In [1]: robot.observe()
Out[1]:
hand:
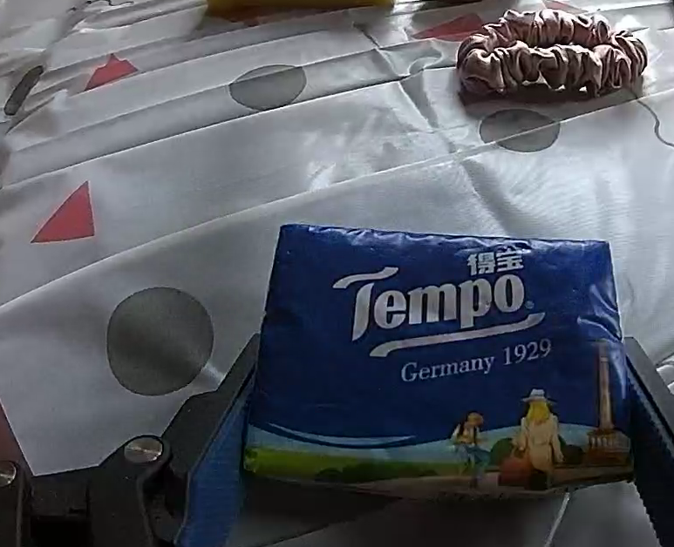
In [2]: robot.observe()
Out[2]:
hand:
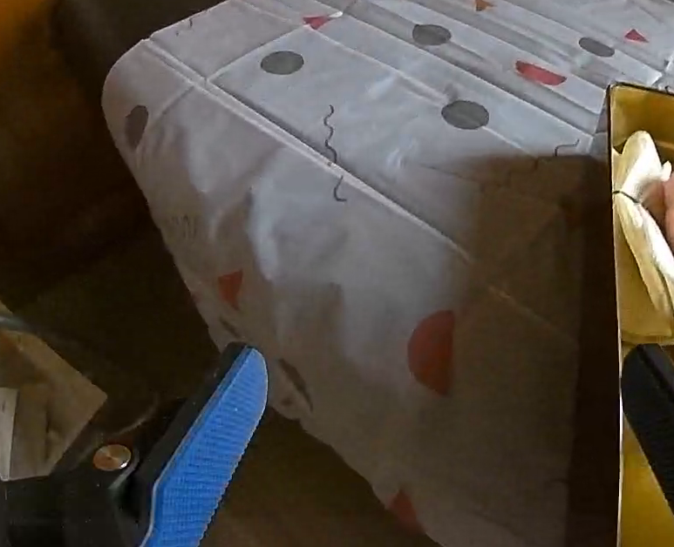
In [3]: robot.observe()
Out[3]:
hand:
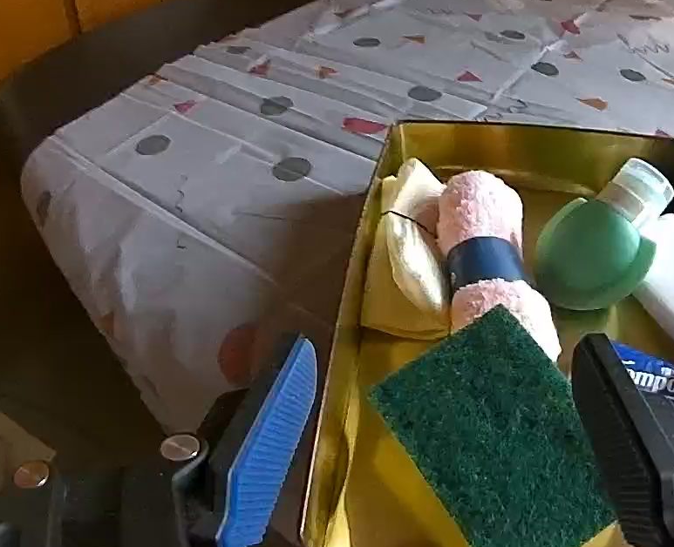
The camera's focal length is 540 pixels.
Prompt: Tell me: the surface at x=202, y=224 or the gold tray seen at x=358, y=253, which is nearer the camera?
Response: the gold tray seen at x=358, y=253

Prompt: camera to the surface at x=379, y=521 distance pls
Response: 21.6 cm

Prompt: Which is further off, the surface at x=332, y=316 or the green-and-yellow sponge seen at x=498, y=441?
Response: the surface at x=332, y=316

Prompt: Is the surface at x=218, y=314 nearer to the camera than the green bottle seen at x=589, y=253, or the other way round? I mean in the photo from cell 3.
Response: the green bottle seen at x=589, y=253

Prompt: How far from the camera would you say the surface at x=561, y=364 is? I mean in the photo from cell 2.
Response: 21.5 cm

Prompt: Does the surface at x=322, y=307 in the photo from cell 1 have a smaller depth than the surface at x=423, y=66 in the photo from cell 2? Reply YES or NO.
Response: YES

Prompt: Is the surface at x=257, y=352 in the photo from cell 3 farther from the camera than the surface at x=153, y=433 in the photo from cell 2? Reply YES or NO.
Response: YES

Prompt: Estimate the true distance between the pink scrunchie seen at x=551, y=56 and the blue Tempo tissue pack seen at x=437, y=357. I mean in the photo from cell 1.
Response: 13.8 cm

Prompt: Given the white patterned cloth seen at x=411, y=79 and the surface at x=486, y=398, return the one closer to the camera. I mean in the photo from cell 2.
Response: the surface at x=486, y=398

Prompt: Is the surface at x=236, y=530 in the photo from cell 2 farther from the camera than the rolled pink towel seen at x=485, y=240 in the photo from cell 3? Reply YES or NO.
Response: YES

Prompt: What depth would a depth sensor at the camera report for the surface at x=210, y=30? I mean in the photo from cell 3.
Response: 62.7 cm

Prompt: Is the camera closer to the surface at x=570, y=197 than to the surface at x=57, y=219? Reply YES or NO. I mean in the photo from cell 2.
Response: YES

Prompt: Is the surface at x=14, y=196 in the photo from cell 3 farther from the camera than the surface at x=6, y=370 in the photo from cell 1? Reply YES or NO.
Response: YES

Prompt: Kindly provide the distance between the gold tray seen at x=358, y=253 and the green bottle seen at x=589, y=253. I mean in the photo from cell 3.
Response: 12.2 cm

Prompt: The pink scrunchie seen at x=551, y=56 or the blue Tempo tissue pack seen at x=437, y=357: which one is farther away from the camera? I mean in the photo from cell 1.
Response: the pink scrunchie

